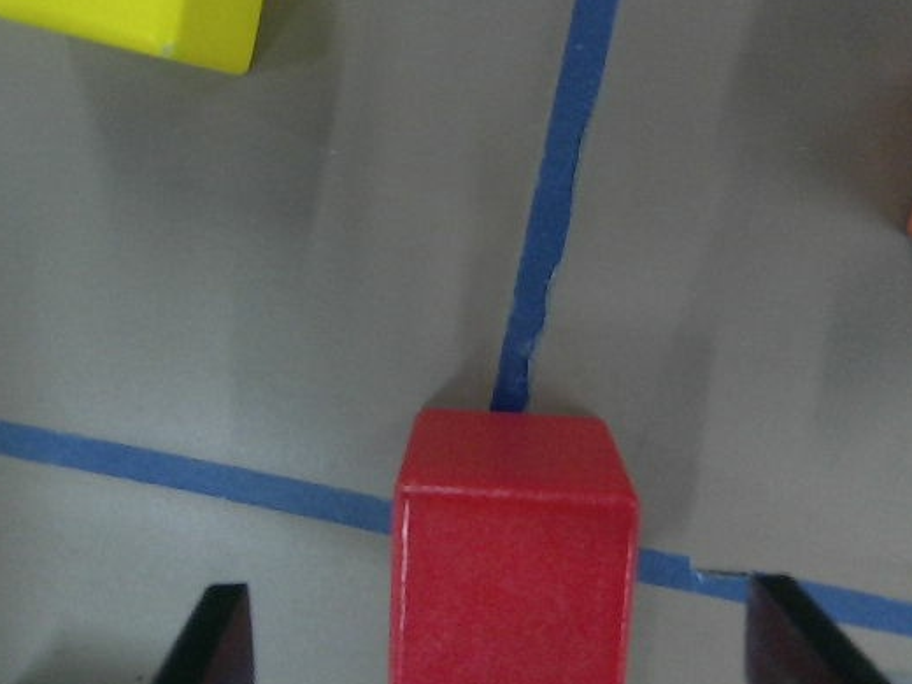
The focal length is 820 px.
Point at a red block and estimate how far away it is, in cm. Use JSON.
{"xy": [513, 565], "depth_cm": 16.6}
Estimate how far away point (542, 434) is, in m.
0.195
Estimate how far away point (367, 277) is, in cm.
20.6
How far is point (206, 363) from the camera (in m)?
0.214
